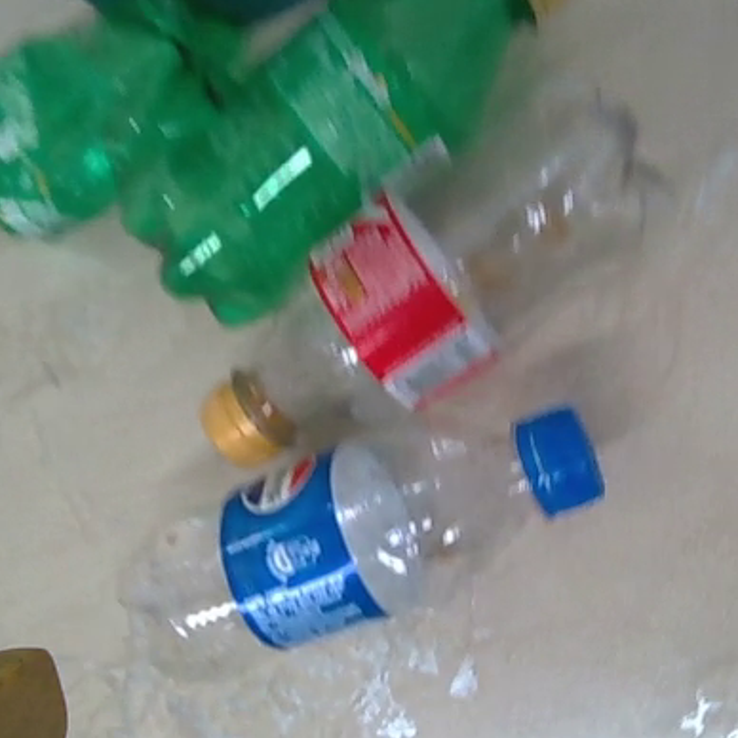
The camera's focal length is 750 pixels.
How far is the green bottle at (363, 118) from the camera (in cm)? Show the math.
Real size ≈ 5.1 cm
Endpoints: (292, 39), (410, 170)
Size in pixels = √((410 - 292)² + (170 - 39)²) = 176 px
Depth = focal length · real size / size in pixels = 750 · 5.1 / 176 = 21.7 cm
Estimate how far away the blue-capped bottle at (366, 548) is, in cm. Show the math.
Real size ≈ 5.3 cm
Endpoints: (333, 449), (389, 617)
Size in pixels = √((389 - 333)² + (617 - 449)²) = 177 px
Depth = focal length · real size / size in pixels = 750 · 5.3 / 177 = 22.5 cm
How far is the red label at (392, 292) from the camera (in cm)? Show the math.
Real size ≈ 5.5 cm
Endpoints: (348, 224), (450, 383)
Size in pixels = √((450 - 348)² + (383 - 224)²) = 189 px
Depth = focal length · real size / size in pixels = 750 · 5.5 / 189 = 21.8 cm
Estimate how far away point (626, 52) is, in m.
0.251
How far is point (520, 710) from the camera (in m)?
0.258
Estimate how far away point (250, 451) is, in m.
0.244
